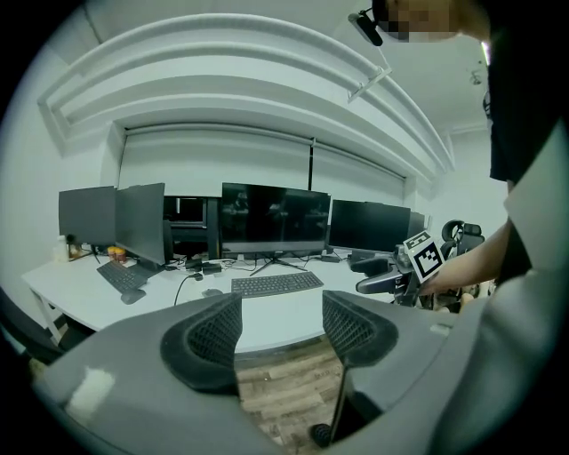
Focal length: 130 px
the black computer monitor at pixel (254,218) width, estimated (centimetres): 35.0
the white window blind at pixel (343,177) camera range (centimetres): 130.9
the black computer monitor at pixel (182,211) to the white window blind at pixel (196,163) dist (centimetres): 43.6
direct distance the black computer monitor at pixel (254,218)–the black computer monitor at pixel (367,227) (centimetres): 70.2
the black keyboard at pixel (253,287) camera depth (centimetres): 54.6
